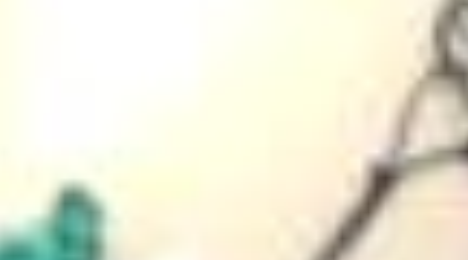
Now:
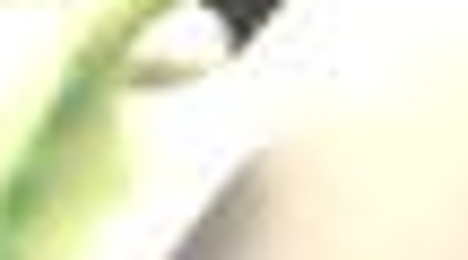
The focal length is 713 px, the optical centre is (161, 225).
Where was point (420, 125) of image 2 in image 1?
out of view
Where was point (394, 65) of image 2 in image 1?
out of view
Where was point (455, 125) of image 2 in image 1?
out of view
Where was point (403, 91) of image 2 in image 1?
out of view
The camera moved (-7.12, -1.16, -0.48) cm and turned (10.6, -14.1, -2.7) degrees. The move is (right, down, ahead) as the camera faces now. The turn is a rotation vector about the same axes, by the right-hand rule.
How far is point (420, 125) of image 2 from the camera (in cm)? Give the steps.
In image 1: out of view, so can't triangulate
Depth by eye ≈ 35.6 cm
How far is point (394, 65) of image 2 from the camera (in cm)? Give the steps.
In image 1: out of view, so can't triangulate
Depth by eye ≈ 36.7 cm
